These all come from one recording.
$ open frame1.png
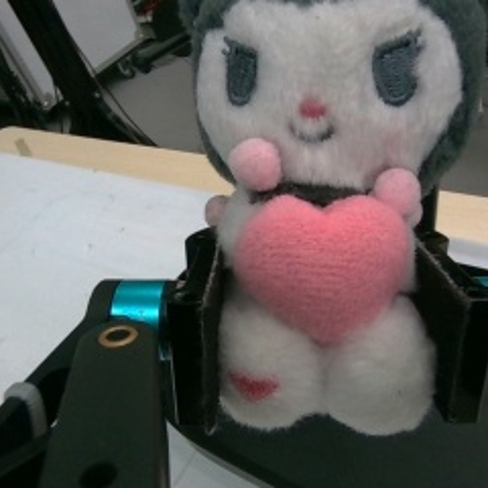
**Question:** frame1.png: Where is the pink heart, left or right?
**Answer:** right

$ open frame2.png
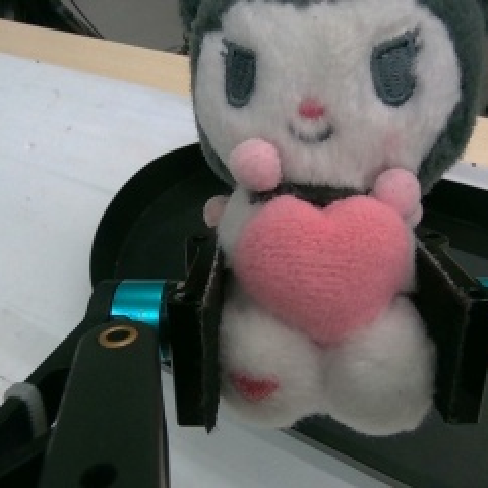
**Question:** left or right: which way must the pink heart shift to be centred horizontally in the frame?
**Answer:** left

